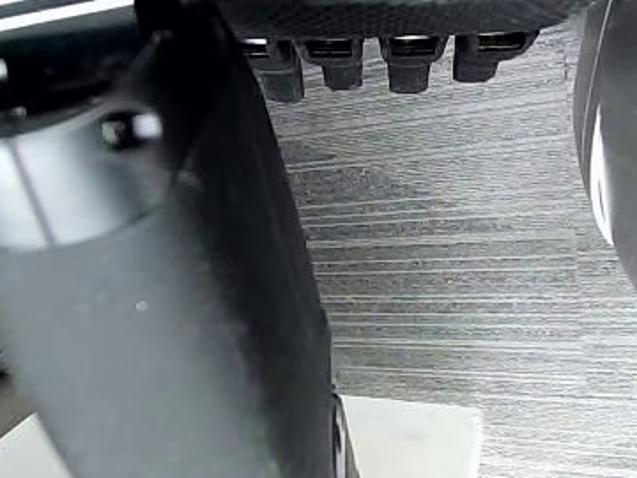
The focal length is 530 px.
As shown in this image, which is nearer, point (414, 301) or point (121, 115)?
point (121, 115)

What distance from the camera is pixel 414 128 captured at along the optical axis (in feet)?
2.001

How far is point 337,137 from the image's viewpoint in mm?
650

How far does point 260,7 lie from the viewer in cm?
7.3

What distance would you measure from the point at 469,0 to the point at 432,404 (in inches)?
28.95

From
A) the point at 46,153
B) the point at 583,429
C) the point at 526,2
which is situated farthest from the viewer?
the point at 583,429

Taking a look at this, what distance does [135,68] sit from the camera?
4.8 centimetres

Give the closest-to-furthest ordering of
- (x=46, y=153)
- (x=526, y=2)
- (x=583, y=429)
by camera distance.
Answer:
1. (x=46, y=153)
2. (x=526, y=2)
3. (x=583, y=429)

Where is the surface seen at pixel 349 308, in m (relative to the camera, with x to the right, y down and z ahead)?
(0.044, 0.096, 0.739)

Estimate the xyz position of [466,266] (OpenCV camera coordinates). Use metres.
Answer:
(0.184, 0.035, 0.654)

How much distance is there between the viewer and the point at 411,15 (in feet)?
0.262

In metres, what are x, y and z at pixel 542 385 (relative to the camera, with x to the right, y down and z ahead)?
(0.287, 0.187, 0.680)

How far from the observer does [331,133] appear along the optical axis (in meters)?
0.650

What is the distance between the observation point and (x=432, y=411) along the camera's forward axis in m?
0.730

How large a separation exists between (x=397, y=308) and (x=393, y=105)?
0.271 meters

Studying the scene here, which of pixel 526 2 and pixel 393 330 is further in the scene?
pixel 393 330

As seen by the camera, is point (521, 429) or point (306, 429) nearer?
point (306, 429)

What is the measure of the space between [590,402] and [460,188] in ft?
1.051

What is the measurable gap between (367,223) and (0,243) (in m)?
0.641

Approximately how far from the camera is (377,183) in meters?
0.654

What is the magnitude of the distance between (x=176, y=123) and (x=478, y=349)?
2.292 feet

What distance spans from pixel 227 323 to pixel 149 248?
0.012m

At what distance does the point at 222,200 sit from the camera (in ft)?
0.177
